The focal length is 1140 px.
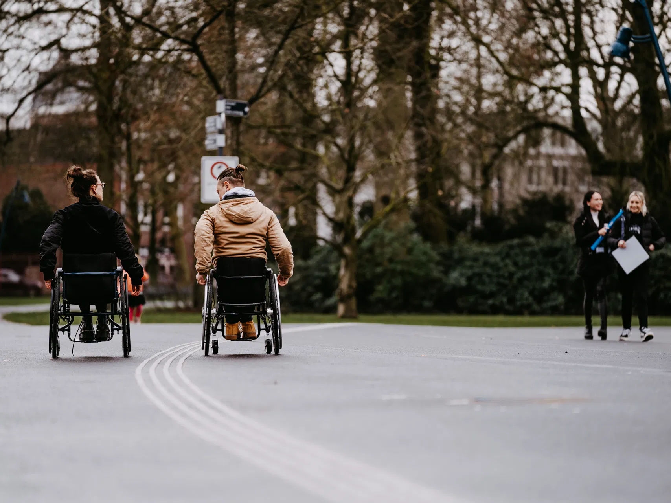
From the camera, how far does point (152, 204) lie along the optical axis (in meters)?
41.1

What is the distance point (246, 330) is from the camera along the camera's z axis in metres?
11.5

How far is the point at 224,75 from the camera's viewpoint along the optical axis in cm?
2380

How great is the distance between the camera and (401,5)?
26108 mm

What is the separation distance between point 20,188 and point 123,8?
84.2ft

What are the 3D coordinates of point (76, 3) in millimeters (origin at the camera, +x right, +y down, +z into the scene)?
(-5491, -5262, 24270)

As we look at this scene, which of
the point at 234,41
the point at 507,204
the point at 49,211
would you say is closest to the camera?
the point at 234,41

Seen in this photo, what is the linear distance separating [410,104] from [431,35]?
8.22ft

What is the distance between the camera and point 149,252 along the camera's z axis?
51507mm

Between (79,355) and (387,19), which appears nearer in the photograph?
(79,355)

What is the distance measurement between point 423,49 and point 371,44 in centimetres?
163

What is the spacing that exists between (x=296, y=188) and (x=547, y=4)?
767cm

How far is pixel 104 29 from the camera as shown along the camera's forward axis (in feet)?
80.8

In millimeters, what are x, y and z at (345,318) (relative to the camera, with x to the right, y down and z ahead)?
(259, 1698, 29000)

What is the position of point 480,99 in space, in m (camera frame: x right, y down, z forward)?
(3.61, -3.80, 28.53)

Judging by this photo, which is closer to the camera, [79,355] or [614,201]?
[79,355]

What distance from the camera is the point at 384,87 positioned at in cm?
2830

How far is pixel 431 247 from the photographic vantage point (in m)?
34.0

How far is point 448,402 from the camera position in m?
7.24

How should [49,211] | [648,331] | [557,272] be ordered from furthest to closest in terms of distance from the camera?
[49,211] > [557,272] > [648,331]

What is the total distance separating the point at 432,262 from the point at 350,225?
4093 millimetres

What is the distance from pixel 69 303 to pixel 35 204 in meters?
47.0

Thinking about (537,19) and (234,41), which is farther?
(537,19)
